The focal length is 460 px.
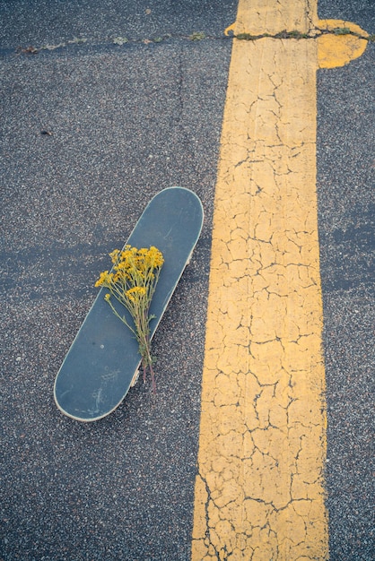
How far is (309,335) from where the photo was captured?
2.69 metres

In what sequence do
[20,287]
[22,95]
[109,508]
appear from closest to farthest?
1. [109,508]
2. [20,287]
3. [22,95]

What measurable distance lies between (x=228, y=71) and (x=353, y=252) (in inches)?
65.3

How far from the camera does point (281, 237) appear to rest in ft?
9.61

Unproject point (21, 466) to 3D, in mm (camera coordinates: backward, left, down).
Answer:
(-2551, 914, 1028)

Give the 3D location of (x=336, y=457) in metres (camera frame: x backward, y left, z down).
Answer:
(-2.45, -0.79, 0.94)

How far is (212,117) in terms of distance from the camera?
3287 millimetres

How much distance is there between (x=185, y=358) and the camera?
2.71 m

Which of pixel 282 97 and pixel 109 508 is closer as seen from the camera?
pixel 109 508

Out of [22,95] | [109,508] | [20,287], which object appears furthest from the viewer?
[22,95]

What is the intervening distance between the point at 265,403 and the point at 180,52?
2636mm

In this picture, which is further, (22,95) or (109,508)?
(22,95)

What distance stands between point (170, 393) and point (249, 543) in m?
0.86

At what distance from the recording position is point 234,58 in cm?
346

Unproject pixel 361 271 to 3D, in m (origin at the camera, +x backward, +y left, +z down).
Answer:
(-2.81, -1.06, -0.06)

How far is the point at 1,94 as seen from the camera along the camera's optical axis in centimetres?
352

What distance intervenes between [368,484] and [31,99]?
11.1 ft

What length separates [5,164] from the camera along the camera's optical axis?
3.29 meters

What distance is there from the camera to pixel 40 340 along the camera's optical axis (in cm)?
281

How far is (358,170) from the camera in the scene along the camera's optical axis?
305 centimetres

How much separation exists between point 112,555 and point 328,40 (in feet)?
12.1

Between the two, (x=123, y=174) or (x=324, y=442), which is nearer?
(x=324, y=442)

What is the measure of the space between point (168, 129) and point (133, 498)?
2.39 metres
